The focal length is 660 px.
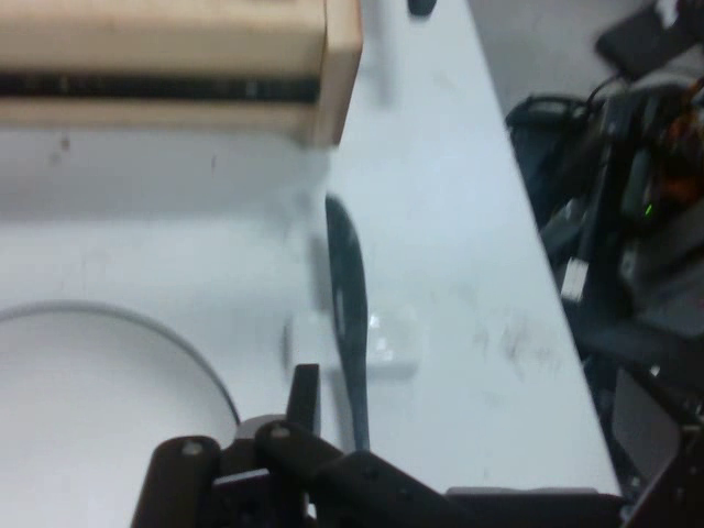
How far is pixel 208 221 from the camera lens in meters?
0.381

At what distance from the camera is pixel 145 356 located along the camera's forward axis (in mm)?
346

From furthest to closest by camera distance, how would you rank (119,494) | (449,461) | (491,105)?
(491,105) → (449,461) → (119,494)

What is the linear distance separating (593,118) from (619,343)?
293 mm

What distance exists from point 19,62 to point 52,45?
22 mm

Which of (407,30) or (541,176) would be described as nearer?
(407,30)

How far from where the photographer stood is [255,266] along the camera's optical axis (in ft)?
1.227

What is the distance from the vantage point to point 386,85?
428 mm

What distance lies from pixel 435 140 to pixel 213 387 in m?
0.202

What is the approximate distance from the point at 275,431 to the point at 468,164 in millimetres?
312

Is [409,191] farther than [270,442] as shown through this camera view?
Yes

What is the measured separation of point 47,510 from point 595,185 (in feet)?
1.974

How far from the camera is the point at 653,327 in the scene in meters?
0.658

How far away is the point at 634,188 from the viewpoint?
69.6 cm

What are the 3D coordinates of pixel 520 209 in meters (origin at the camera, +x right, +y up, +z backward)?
(0.103, 0.033, -0.407)

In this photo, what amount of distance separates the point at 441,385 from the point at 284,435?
24.4cm

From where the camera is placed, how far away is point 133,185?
383mm

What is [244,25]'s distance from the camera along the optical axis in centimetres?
29.2

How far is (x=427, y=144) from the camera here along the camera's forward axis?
0.416 m

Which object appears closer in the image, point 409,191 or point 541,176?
point 409,191

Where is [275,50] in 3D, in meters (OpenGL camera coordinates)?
(-0.036, 0.099, -0.309)

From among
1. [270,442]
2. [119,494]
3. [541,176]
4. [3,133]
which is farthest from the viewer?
[541,176]

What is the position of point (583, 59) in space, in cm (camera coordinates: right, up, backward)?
(39.0, 34.4, -113.4)
